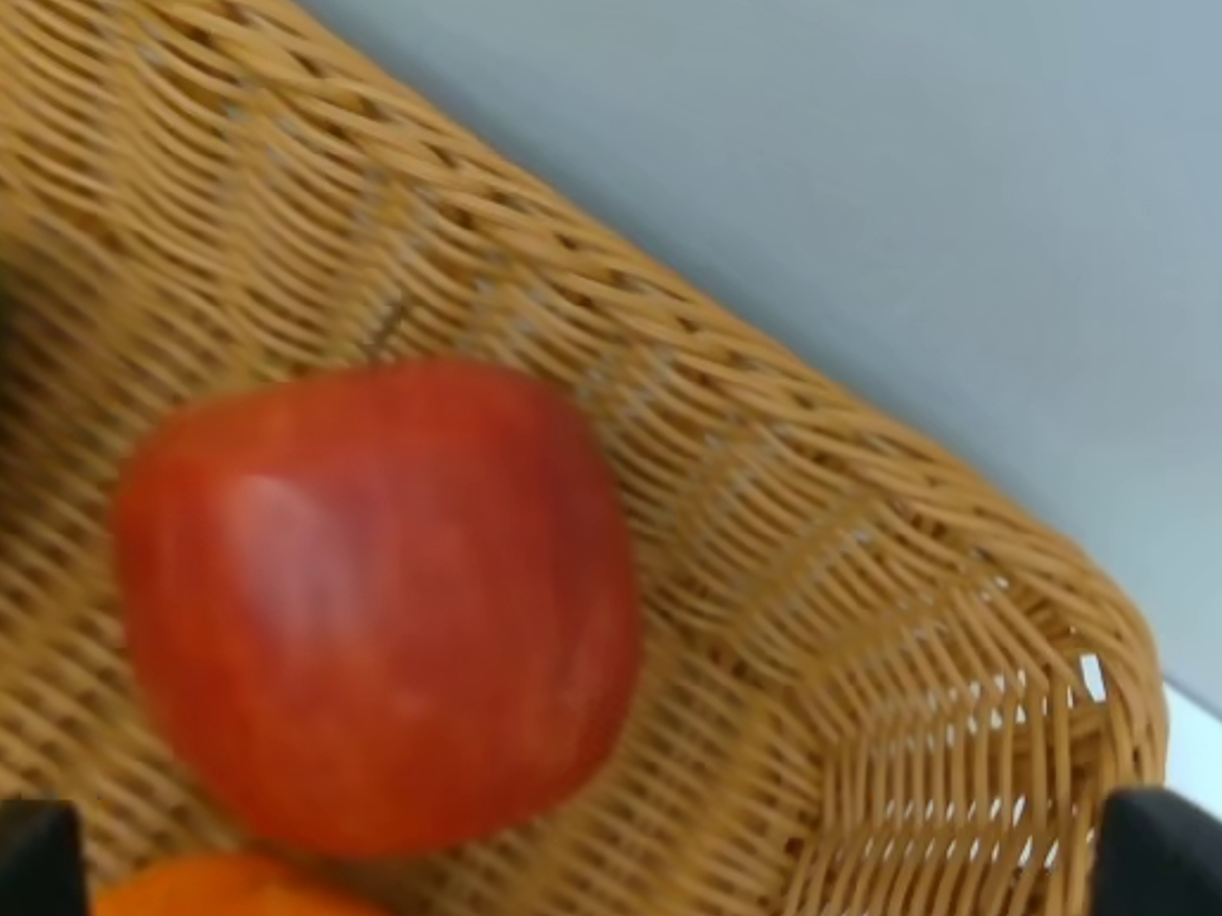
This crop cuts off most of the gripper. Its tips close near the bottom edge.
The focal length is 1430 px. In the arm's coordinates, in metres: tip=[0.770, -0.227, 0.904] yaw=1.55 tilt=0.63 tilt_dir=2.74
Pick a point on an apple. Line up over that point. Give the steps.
Apple: pixel (380, 599)
Where the gripper would land: (421, 834)
Offset right in the picture: about -0.009 m
Offset up in the picture: about 0.031 m
Picture right, in the arm's axes = (cos(yaw), sin(yaw)) = (cos(1.55), sin(1.55)) = (0.021, 1.000)
Picture up, in the arm's axes = (-sin(yaw), cos(yaw)) = (-1.000, 0.021)
Move = offset right * picture right + offset up * picture up = -0.009 * (0.021, 1.000) + 0.031 * (-1.000, 0.021) = (-0.031, -0.008) m
Target = tip + move = (0.770, -0.227) + (-0.031, -0.008) = (0.739, -0.235) m
Length of the move = sqrt((-0.031)^2 + (-0.008)^2) = 0.032 m
Lined up before the move (within 0.02 m)? 0.032 >= 0.02, so no
